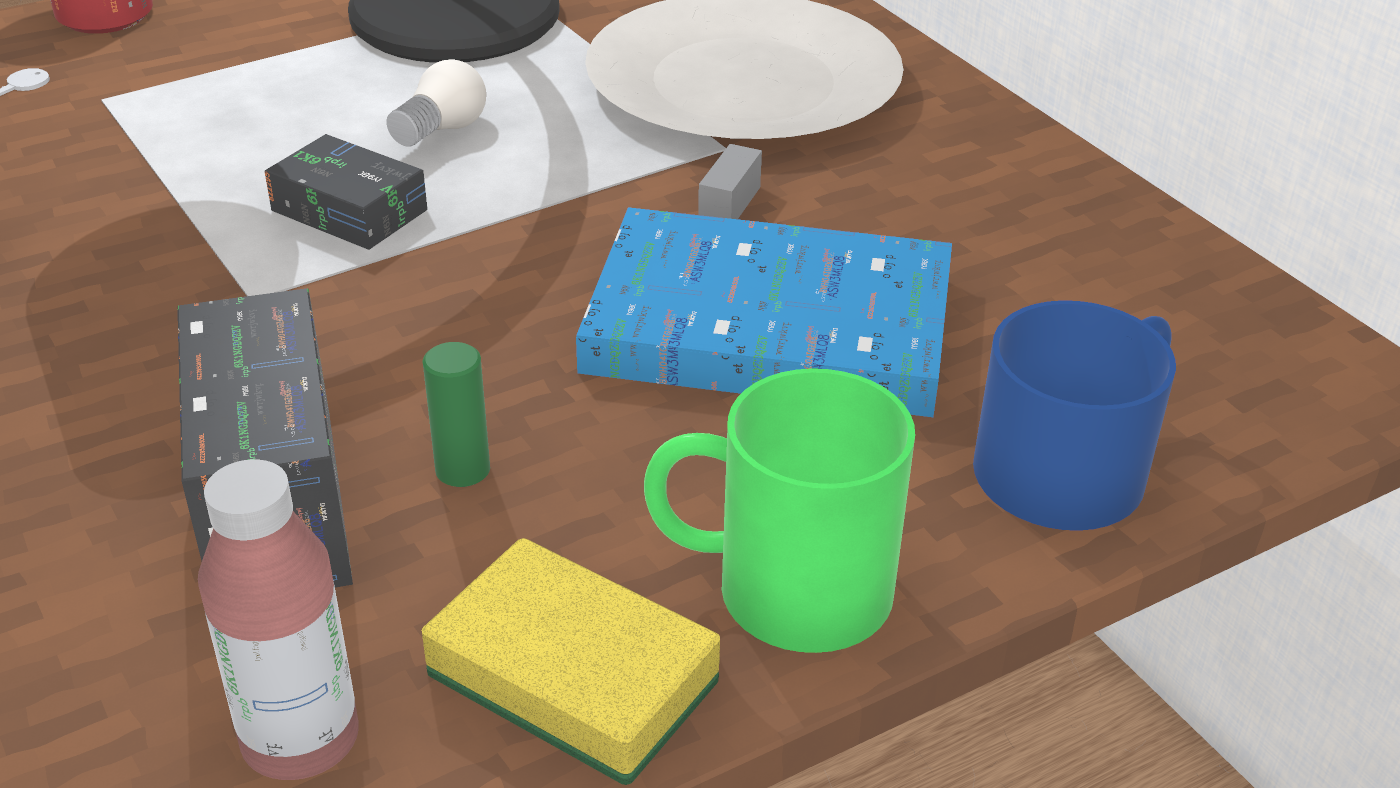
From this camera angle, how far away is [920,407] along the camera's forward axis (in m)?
0.838

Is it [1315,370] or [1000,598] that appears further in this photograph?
[1315,370]

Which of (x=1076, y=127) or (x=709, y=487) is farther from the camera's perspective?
(x=1076, y=127)

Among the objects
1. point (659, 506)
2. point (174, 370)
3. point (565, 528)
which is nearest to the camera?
point (659, 506)

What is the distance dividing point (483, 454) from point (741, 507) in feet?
0.542

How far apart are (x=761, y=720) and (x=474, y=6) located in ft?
2.241

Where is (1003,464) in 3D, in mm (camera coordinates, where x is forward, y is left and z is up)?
(772, -147, -34)

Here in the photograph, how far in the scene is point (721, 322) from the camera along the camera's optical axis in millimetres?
862

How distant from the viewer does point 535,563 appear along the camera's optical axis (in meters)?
0.709

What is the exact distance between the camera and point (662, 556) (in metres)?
0.756

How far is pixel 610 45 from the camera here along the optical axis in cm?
113.7

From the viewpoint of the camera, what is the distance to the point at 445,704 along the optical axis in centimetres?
68.3

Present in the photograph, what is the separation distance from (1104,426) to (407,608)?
13.02 inches

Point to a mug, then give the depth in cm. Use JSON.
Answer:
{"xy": [1066, 441], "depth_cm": 74.1}

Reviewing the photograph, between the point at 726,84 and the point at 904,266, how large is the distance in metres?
0.273

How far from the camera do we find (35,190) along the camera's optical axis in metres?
1.003

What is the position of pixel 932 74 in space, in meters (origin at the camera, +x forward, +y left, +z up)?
(1.146, -0.168, 0.230)

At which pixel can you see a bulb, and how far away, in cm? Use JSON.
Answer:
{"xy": [439, 102], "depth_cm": 103.2}

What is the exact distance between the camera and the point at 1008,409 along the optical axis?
754 millimetres
